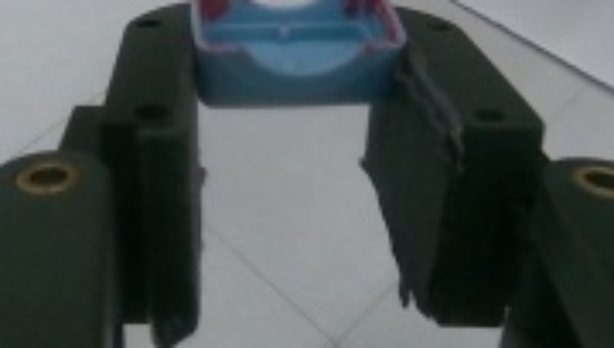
Roughly how far is point <284, 308> from point <56, 189> in the actual scene?
9.0cm
Work out how far point <561, 121> is from point <117, 223>.
13.5cm
How far from the camera would you say point <284, 308> is?
15.8cm
